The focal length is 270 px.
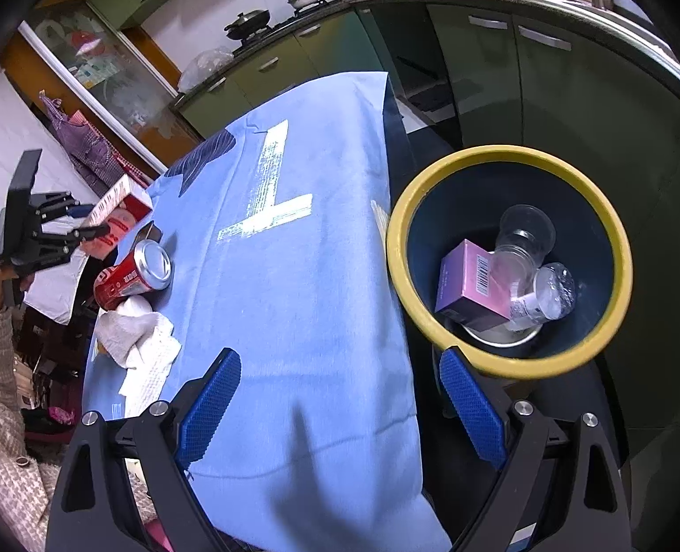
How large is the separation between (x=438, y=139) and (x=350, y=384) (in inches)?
54.70

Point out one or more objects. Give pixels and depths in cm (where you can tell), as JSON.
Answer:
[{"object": "pink box", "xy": [472, 280], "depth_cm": 26.4}, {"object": "crushed bottle", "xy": [551, 293], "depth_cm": 22.7}, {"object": "clear cup", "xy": [520, 240]}, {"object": "yellow-rimmed bin", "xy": [507, 156], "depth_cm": 22.8}, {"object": "can", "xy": [131, 271], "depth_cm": 23.2}]

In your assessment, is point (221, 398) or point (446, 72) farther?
point (446, 72)

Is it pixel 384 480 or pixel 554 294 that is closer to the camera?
pixel 384 480

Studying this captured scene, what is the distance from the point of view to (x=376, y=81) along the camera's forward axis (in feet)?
1.18

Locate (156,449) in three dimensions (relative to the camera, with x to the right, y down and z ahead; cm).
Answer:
(-4.9, 4.6, 4.9)

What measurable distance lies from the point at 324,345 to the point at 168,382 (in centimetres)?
17.5

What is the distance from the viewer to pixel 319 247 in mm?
205

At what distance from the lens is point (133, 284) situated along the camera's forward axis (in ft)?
0.78

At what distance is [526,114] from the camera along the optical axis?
1.531ft

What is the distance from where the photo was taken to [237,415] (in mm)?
167

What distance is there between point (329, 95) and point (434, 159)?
989mm

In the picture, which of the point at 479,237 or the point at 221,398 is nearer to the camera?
the point at 221,398

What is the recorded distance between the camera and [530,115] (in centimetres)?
45.3

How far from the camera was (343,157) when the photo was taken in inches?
9.69

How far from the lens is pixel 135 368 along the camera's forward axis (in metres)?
0.24

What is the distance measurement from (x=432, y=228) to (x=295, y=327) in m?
0.19

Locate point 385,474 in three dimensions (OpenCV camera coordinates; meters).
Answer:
(0.026, 0.110, 0.120)
